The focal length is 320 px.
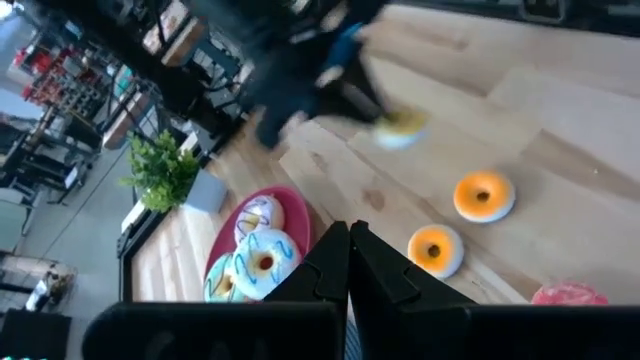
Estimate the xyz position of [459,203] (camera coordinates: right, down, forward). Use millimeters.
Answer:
(124, 19, 293)

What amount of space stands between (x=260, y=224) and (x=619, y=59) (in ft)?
1.33

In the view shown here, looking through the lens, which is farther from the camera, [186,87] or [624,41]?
[186,87]

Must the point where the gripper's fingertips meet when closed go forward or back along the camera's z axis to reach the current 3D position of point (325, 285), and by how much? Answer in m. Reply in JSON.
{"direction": "back", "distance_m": 0.046}

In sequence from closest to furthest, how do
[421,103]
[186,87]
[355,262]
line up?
[355,262] < [421,103] < [186,87]

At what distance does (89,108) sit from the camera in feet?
16.12

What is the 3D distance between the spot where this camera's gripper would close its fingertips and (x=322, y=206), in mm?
314

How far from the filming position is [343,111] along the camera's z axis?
0.28 metres

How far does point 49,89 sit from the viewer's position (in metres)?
4.56

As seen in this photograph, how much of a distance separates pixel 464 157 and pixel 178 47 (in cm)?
150.7

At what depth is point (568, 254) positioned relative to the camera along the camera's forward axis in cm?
23.8

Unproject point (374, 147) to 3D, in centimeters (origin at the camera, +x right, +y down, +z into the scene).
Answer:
(6.6, -4.5, 41.3)

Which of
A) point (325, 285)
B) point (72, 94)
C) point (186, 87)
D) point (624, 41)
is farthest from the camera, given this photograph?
point (72, 94)

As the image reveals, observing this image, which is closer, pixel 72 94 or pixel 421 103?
pixel 421 103

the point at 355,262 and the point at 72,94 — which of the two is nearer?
the point at 355,262

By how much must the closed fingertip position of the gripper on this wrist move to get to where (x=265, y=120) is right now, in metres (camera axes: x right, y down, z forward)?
(-0.060, -0.074, 0.176)

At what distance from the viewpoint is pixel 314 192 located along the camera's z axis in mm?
446

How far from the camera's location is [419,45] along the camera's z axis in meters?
0.44

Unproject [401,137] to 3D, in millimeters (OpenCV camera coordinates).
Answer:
(70, -40, 287)

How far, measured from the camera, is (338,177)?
430 millimetres

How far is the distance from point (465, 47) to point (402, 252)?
261mm

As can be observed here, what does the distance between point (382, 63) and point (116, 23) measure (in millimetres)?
396

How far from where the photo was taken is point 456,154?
0.33 metres

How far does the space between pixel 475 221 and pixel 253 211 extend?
290mm

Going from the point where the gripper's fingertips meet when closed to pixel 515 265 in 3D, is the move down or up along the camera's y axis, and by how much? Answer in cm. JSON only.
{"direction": "down", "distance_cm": 4.7}

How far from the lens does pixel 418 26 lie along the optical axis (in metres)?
0.46

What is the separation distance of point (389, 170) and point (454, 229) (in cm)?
10.8
